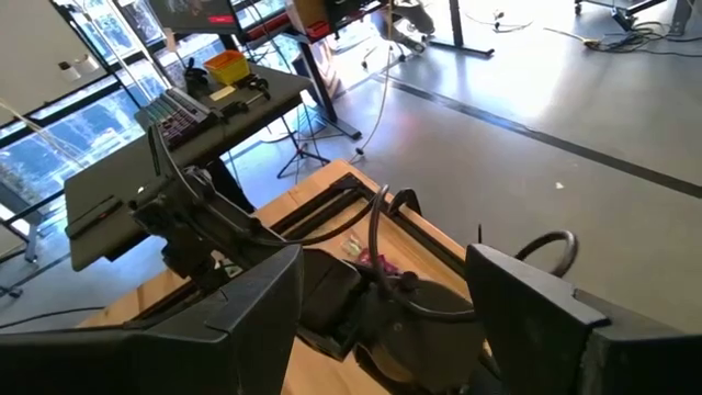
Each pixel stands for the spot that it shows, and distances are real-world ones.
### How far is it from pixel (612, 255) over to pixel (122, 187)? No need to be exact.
1.8 meters

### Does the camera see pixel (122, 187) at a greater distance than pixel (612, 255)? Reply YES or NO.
NO

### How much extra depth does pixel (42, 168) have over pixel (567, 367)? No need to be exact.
2.6 meters

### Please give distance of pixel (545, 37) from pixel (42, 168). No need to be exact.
4.1 meters

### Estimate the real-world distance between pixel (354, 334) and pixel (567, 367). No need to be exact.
0.2 meters

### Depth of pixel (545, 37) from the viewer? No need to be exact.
2.9 meters

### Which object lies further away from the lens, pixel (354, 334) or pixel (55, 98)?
pixel (55, 98)

